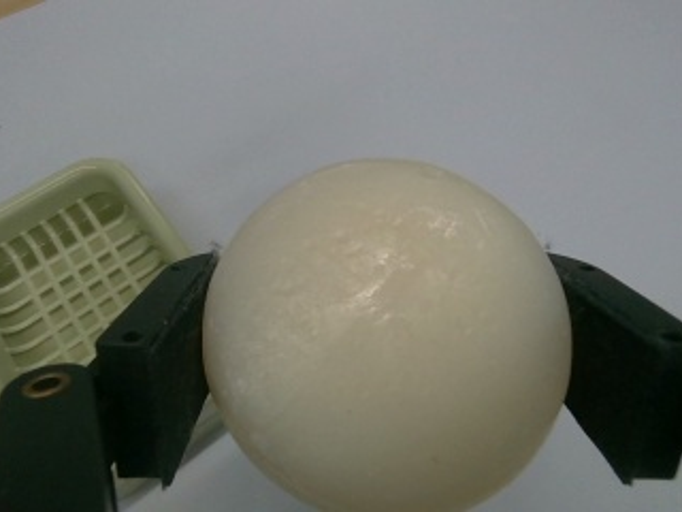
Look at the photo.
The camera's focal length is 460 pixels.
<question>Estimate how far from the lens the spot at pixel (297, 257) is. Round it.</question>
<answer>8 centimetres</answer>
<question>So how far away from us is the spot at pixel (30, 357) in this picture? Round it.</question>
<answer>17 centimetres</answer>
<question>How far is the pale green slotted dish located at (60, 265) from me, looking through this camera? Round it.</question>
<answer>19 centimetres</answer>
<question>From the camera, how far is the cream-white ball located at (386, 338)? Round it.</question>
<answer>7 centimetres</answer>
